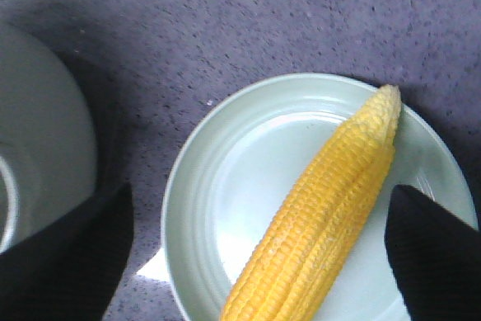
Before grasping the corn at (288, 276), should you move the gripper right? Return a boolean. True
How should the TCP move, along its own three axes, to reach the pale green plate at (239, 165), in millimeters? Measured from the fingertips in the gripper's frame, the pale green plate at (239, 165) lies 16 mm to the left, 70 mm down and 159 mm forward.
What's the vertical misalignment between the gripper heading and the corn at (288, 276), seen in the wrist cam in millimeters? Shift 82 mm down to line up.
